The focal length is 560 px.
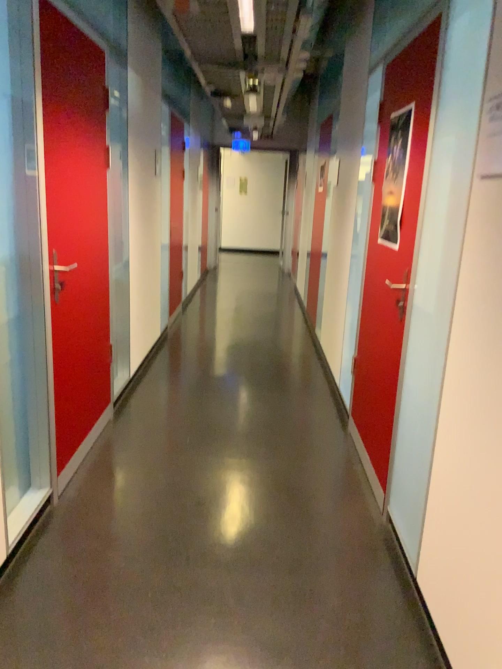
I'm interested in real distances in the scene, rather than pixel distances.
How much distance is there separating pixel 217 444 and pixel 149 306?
154 cm

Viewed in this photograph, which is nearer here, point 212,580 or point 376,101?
point 212,580

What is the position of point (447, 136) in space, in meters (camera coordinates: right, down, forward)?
(0.67, -0.65, 1.90)

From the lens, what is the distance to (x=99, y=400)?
126 inches

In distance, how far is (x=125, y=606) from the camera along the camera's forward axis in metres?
1.95

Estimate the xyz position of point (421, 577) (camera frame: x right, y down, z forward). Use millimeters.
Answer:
(598, 876, 1946)

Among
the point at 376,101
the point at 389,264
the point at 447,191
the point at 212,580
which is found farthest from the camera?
the point at 376,101

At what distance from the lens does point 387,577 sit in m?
2.17

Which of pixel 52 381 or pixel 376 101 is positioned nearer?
pixel 52 381

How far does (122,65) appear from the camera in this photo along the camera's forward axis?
3439 millimetres

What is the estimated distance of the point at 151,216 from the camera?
14.0 ft

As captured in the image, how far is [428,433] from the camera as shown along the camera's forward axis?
6.35 feet

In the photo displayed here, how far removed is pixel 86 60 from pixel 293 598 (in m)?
2.51

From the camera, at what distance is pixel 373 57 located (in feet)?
10.7

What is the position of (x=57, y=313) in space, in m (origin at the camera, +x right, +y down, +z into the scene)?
(-0.82, -0.06, 2.38)

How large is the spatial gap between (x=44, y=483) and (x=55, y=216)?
1.14m

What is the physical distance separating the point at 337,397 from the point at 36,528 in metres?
2.24

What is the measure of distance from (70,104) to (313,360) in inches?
116

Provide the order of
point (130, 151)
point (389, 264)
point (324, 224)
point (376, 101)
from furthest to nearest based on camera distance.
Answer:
point (324, 224), point (130, 151), point (376, 101), point (389, 264)

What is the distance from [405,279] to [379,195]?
66 cm

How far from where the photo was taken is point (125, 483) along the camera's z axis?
9.07 ft

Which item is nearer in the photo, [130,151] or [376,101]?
[376,101]

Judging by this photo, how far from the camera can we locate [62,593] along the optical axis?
6.53 feet
